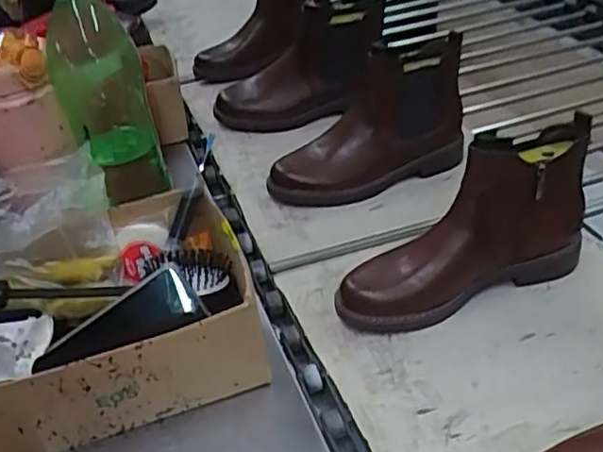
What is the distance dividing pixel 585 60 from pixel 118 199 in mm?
839

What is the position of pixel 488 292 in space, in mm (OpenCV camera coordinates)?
(195, 70, 703)

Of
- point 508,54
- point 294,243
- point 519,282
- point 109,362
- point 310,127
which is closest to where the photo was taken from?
point 109,362

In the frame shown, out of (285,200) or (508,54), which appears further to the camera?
(508,54)

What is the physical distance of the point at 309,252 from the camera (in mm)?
794

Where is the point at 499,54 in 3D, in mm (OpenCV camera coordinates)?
(344, -299, 1176)

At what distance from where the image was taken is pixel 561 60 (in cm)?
114.8

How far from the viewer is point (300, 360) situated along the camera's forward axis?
2.202 ft

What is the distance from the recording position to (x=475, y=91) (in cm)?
106.2

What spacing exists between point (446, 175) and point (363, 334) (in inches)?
12.02

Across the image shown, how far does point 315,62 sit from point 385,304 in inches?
18.73

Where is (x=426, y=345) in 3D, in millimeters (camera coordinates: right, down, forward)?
(123, 119, 659)

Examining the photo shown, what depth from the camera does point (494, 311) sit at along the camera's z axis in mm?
686

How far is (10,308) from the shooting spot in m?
0.587

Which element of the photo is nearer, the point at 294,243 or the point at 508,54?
the point at 294,243

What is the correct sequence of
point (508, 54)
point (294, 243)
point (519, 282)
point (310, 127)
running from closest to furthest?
point (519, 282) < point (294, 243) < point (310, 127) < point (508, 54)

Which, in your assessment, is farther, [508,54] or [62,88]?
[508,54]

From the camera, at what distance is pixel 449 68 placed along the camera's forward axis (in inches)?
33.76

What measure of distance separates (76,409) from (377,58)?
0.550m

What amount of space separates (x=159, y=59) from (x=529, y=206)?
1.914 feet

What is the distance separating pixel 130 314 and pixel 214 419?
0.399ft

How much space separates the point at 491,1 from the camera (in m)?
1.391

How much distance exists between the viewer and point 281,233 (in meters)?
0.824
